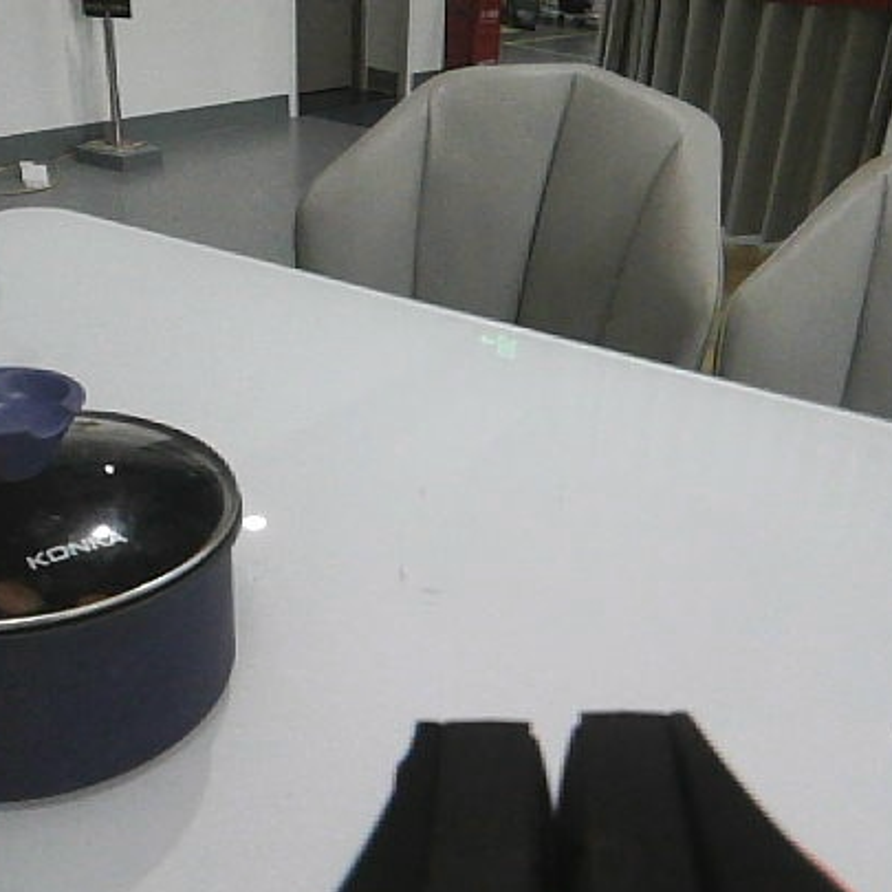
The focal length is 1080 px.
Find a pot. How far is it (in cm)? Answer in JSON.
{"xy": [34, 639], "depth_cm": 36.9}
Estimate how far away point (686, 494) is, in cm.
68.9
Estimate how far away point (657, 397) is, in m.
0.821
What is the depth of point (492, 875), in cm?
8.8
